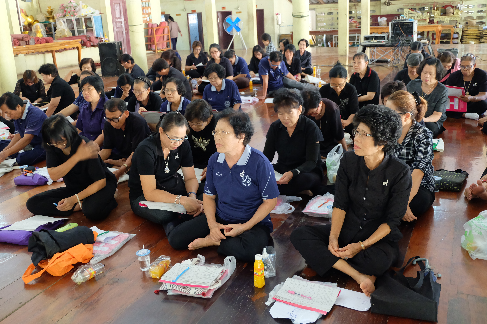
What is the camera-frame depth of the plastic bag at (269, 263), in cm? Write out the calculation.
Opposite edges: (268, 245), (269, 277)
Physical size across the line of sight ~ 16.8 cm
Size in the image = sqrt((269 - 268)**2 + (277 - 245)**2) = 32 px
Focal length ~ 490 px
Depth = focal length * physical size / size in the image = 490 * 16.8 / 32 = 257.2 cm
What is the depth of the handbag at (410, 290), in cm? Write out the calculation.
Opposite edges: (371, 294), (439, 294)
Physical size across the line of sight ~ 31.1 cm
Size in the image = 439 - 371 = 68 px
Depth = focal length * physical size / size in the image = 490 * 31.1 / 68 = 224.1 cm
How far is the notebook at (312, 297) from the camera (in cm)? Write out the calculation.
Opposite edges: (281, 287), (334, 302)
Physical size across the line of sight ~ 26.8 cm
Size in the image = sqrt((334 - 281)**2 + (302 - 287)**2) = 55 px
Depth = focal length * physical size / size in the image = 490 * 26.8 / 55 = 238.8 cm
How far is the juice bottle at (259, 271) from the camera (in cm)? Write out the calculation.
Opposite edges: (258, 254), (259, 287)
Physical size across the line of sight ~ 17.4 cm
Size in the image = sqrt((259 - 258)**2 + (287 - 254)**2) = 33 px
Depth = focal length * physical size / size in the image = 490 * 17.4 / 33 = 258.4 cm
